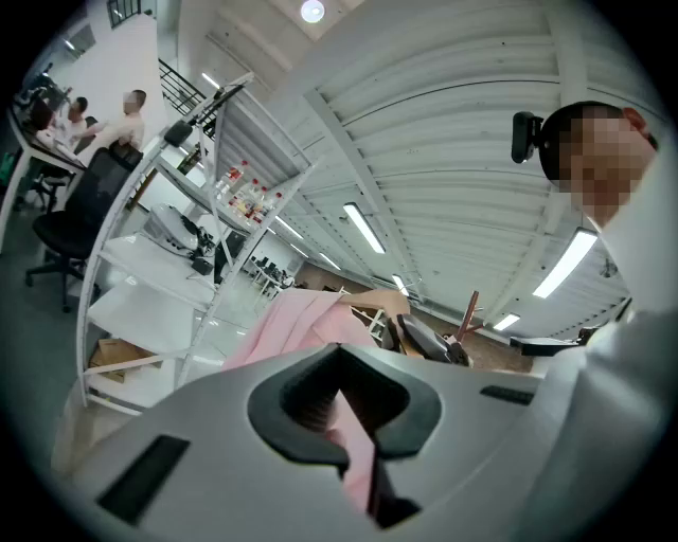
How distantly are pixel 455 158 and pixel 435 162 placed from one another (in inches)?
7.68

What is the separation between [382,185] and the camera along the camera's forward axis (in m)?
1.953

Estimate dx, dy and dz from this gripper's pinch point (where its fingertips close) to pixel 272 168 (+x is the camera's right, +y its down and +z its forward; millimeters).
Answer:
(-460, -732, 833)

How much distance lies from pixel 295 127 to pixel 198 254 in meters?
1.906

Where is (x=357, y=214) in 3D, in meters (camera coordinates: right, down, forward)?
(0.256, -0.781, 2.231)

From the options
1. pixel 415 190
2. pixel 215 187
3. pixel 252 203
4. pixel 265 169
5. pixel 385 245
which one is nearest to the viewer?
pixel 215 187

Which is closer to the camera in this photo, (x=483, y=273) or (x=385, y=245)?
(x=483, y=273)

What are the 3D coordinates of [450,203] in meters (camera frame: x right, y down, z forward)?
(1.284, -0.753, 1.574)

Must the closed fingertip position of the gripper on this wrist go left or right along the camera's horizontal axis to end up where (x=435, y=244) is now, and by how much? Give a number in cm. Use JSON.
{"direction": "right", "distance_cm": 157.3}

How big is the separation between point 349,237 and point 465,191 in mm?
3034

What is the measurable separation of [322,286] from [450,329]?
467.5cm

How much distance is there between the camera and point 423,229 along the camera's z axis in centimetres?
228.3

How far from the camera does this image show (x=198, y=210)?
5.904 feet

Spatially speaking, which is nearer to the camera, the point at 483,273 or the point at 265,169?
the point at 265,169

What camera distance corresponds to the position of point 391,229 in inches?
100.20

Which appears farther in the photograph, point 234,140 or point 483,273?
point 483,273

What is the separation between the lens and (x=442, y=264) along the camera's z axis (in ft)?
9.192

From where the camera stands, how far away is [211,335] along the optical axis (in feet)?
6.924

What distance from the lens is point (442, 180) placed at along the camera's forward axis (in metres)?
1.388

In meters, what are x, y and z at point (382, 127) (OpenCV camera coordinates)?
(0.412, -1.347, 1.214)

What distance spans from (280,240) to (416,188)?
5.304 metres

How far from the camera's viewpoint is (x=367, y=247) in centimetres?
405.8

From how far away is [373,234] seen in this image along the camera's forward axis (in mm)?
2555

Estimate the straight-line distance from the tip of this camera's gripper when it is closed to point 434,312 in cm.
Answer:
540.2

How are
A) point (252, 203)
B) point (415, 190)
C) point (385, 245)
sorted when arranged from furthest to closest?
point (385, 245) > point (415, 190) > point (252, 203)

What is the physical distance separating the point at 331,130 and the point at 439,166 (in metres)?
1.150

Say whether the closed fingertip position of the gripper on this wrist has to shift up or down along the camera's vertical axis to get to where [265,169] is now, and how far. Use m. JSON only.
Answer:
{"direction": "up", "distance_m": 0.770}
